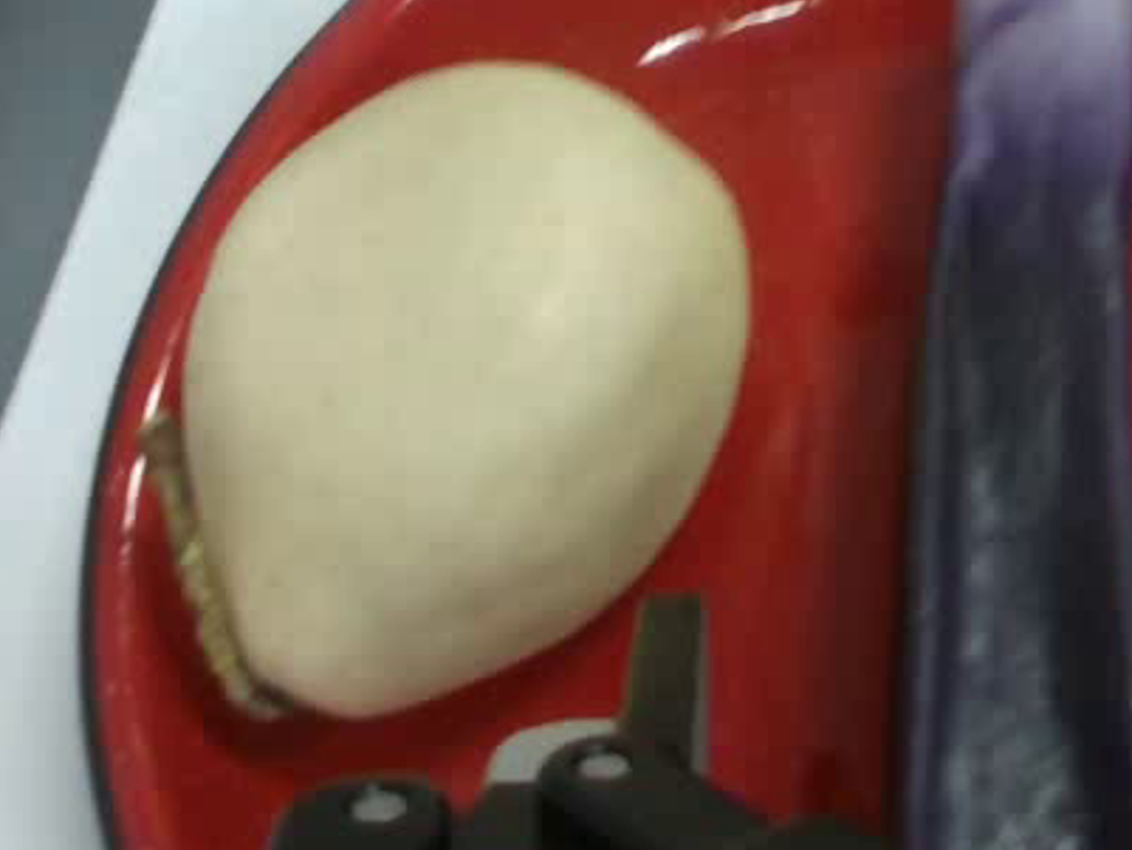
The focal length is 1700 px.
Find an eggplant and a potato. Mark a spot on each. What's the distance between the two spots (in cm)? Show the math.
Eggplant: at (1031, 368), depth ≈ 22.6 cm
Potato: at (455, 379), depth ≈ 20.8 cm
Difference in the image plane ≈ 7.3 cm
Depth difference = 22.6 − 20.8 = 1.8 cm
Straight-line distance = √(difference in the image plane² + depth difference²) = √(7.3² + 1.8²) = 7.5 cm
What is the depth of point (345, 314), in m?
0.212
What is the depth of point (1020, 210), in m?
0.236
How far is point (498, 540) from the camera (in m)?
0.211
